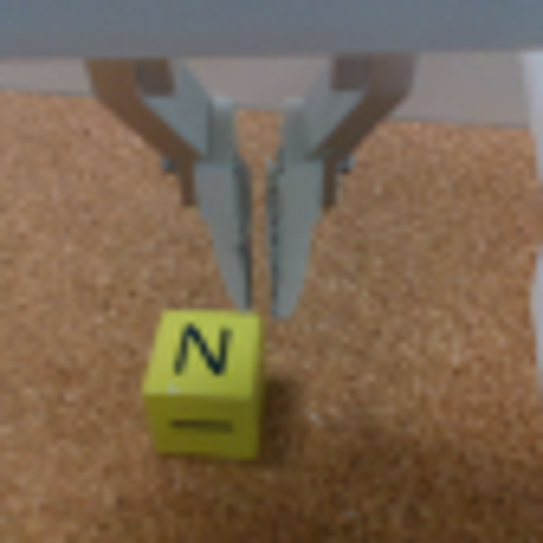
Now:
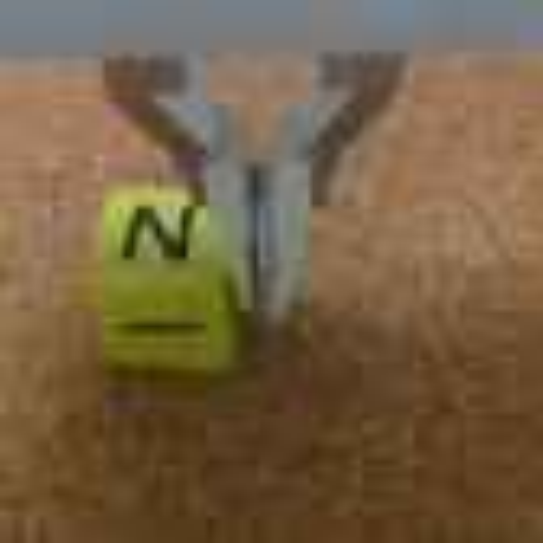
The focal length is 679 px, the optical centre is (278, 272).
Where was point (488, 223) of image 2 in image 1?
[466, 327]
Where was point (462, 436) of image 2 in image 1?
[443, 513]
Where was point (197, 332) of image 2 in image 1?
[230, 428]
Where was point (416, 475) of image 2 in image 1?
out of view
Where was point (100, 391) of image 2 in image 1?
[148, 476]
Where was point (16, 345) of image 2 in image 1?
[79, 439]
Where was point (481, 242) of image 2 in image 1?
[460, 344]
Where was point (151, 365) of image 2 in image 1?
[190, 454]
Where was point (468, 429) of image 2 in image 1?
[448, 507]
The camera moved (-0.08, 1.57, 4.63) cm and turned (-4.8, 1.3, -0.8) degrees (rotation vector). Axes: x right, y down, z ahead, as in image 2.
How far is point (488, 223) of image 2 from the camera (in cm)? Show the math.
In image 1: (466, 327)
Lens distortion: small
Corrected for the turn = (466, 327) rotated by (4.8, -1.3, 0.8) degrees = (449, 272)
Shift in y = 272 - 223 = 49 px
Pixels from centre = 272 - 272 = 0 px
Depth = (focal length * move down - pixels from centre * move ahead) / shift = (679 * 1.57 - 0 * 4.63) / 49 = (1066.03 - 0) / 49 = 1066.03 / 49 = 21.8 cm
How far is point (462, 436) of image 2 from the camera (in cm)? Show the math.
In image 1: (443, 513)
Lens distortion: small
Corrected for the turn = (443, 513) rotated by (4.8, -1.3, 0.8) degrees = (420, 452)
Shift in x = 420 - 462 = -42 px
Pixels from centre = 420 - 278 = 142 px
Depth = (focal length * move right - pixels from centre * move ahead) / shift = (679 * (-0.08) - 142 * 4.63) / (-42) = (-54.32 - 657.46) / (-42) = -711.78 / (-42) = 16.9 cm
